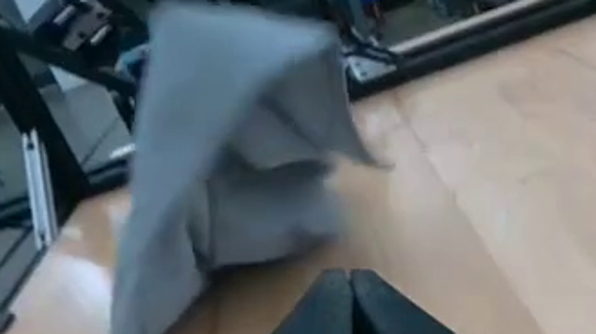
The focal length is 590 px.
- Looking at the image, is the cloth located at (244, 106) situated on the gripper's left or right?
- left
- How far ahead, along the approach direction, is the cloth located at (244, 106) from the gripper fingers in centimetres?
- 22.5 cm
